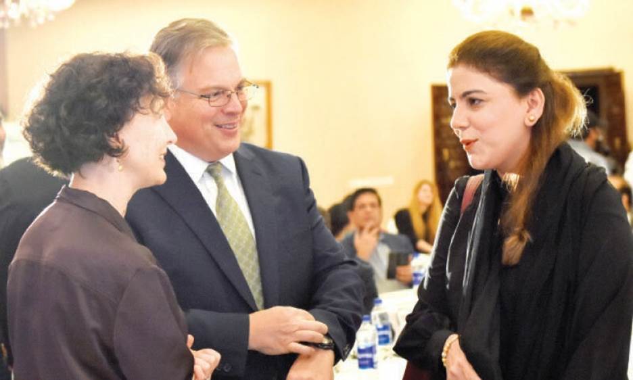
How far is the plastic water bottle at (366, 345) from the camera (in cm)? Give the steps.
Endpoints: (366, 315), (366, 369)
Actual size ≈ 21.4 cm
Size in pixels = 369 - 315 = 54 px
Focal length ≈ 900 px
Depth = focal length * actual size / size in pixels = 900 * 21.4 / 54 = 356.7 cm
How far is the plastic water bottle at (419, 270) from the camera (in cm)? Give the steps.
Endpoints: (422, 253), (413, 288)
Actual size ≈ 24.3 cm
Size in pixels = sqrt((422 - 413)^2 + (288 - 253)^2) = 36 px
Depth = focal length * actual size / size in pixels = 900 * 24.3 / 36 = 607.5 cm
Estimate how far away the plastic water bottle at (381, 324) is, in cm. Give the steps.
Endpoints: (376, 298), (387, 345)
Actual size ≈ 23.8 cm
Size in pixels = sqrt((387 - 376)^2 + (345 - 298)^2) = 48 px
Depth = focal length * actual size / size in pixels = 900 * 23.8 / 48 = 446.2 cm
